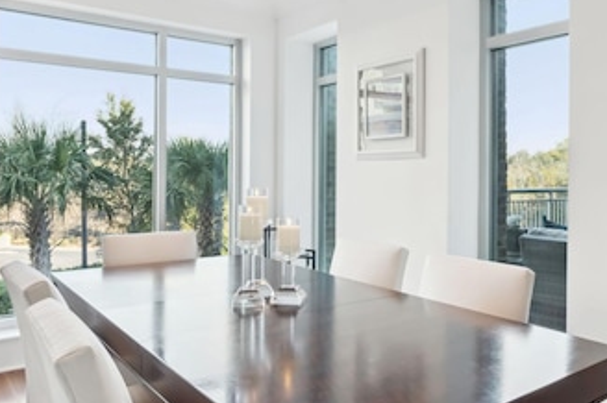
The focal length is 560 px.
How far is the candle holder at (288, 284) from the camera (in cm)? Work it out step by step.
Edge pixels: (295, 223), (286, 311)
True size ≈ 30.4 cm
Size in the image = √((295 - 286)² + (311 - 223)²) = 88 px
Distance from the camera = focal length · true size / size in the image = 560 · 30.4 / 88 = 193.5 cm
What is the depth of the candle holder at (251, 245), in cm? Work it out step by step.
Edge pixels: (259, 195), (251, 313)
True size ≈ 40.8 cm
Size in the image = √((259 - 251)² + (313 - 195)²) = 118 px
Distance from the camera = focal length · true size / size in the image = 560 · 40.8 / 118 = 193.6 cm
